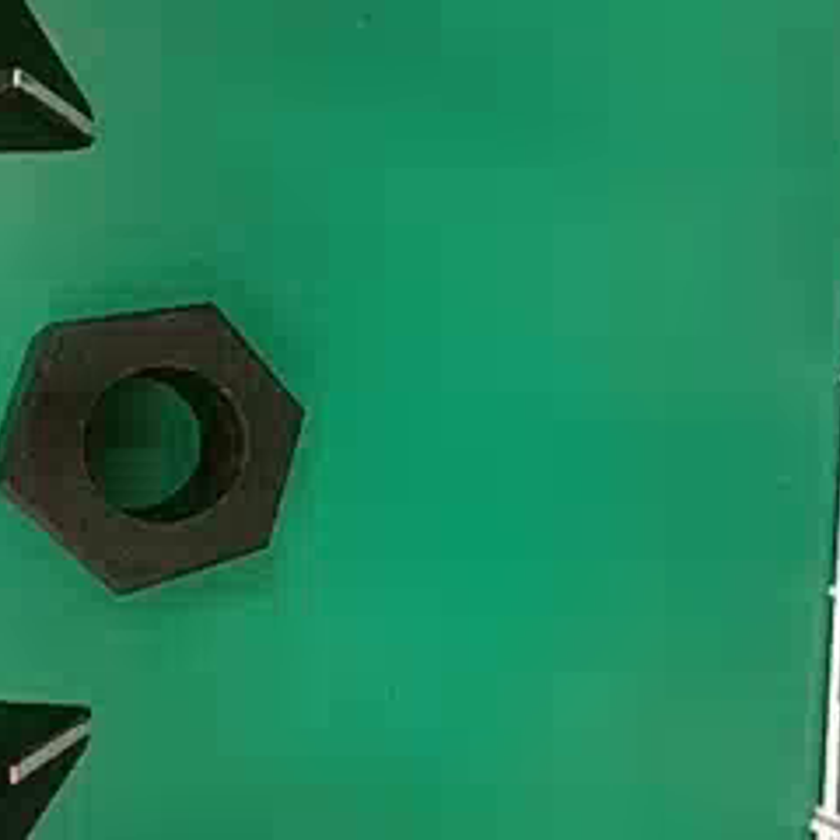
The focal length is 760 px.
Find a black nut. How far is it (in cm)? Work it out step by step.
Pixel: (47, 421)
Opposite edges: (60, 540), (243, 338)
Size in pixels = √((243 − 60)² + (540 − 338)²) = 273 px
Actual size ≈ 8.5 cm
Depth = focal length × actual size / size in pixels = 760 × 8.5 / 273 = 23.7 cm
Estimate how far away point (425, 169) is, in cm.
35.9
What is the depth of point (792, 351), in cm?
53.2
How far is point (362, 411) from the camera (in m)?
0.340
